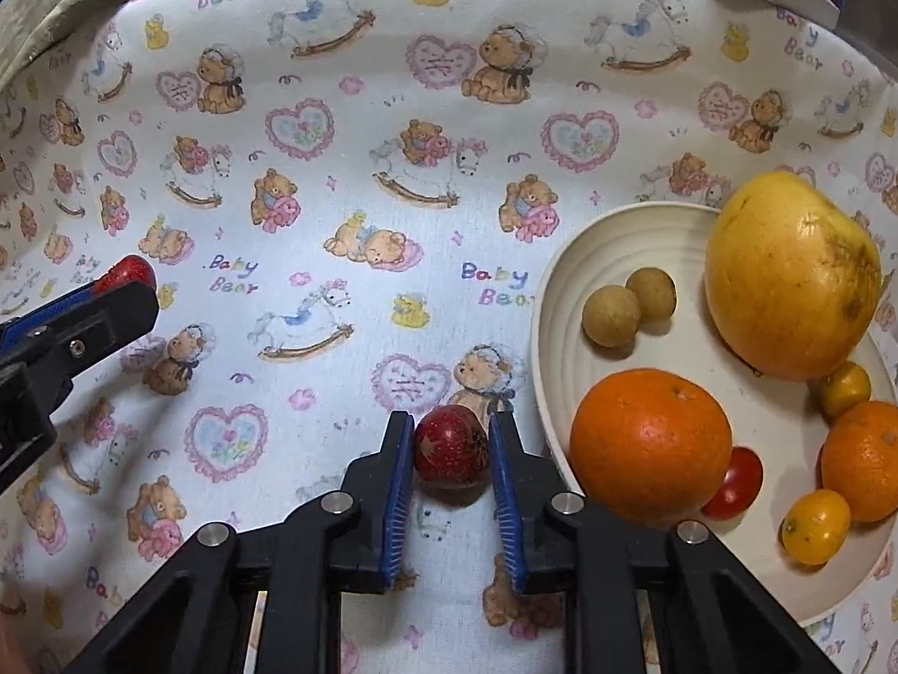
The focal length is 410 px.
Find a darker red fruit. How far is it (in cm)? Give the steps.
Pixel: (449, 438)
Edge pixels: (451, 405), (451, 487)
Apparent size = 487 - 405 = 82 px
Real size: about 2.5 cm
Distance from the camera = focal length * real size / apparent size = 410 * 2.5 / 82 = 12.5 cm
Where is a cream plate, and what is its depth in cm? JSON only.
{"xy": [774, 417], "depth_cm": 13.1}
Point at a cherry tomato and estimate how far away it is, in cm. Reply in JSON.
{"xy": [741, 487], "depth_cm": 9.7}
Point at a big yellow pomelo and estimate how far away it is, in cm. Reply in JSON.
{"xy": [793, 274], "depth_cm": 10.6}
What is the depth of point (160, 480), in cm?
11.9
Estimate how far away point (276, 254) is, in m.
0.193
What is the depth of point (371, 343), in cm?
16.1
